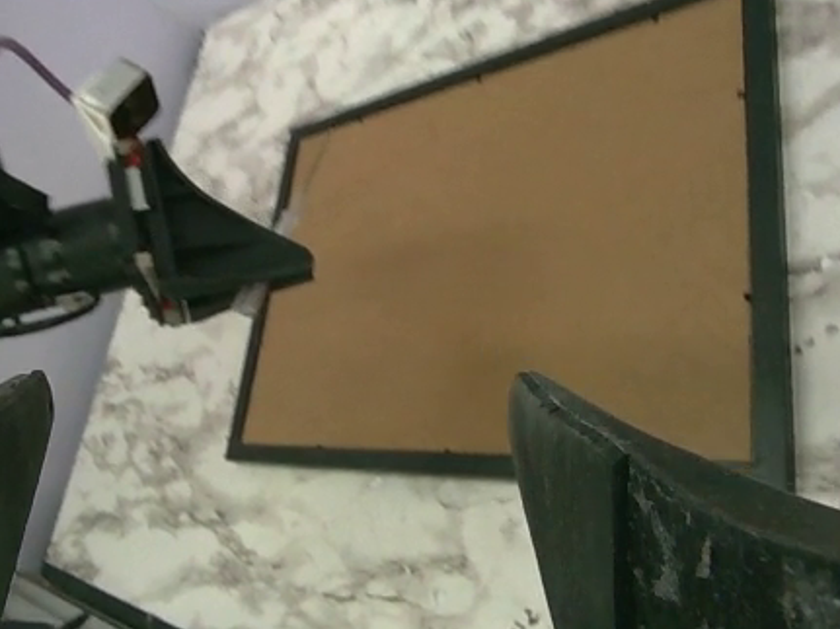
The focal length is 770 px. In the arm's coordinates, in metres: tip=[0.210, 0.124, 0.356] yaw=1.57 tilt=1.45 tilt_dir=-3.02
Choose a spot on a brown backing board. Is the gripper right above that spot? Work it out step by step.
Brown backing board: pixel (562, 213)
Going straight down, the gripper lands at: (784, 585)
Error right in the picture ≈ -0.067 m
Error up in the picture ≈ 0.249 m
Picture right, in the arm's axes = (cos(yaw), sin(yaw)) = (cos(1.57), sin(1.57)) = (0.001, 1.000)
Picture up, in the arm's axes = (-sin(yaw), cos(yaw)) = (-1.000, 0.001)
Move = error right × picture right + error up × picture up = -0.067 × (0.001, 1.000) + 0.249 × (-1.000, 0.001) = (-0.249, -0.067) m
New position = tip + move = (0.210, 0.124) + (-0.249, -0.067) = (-0.039, 0.057) m
Distance to move = √((-0.249)² + (-0.067)²) = 0.258 m
Lined up (within 0.02 m)? 0.258 ≥ 0.02, so no
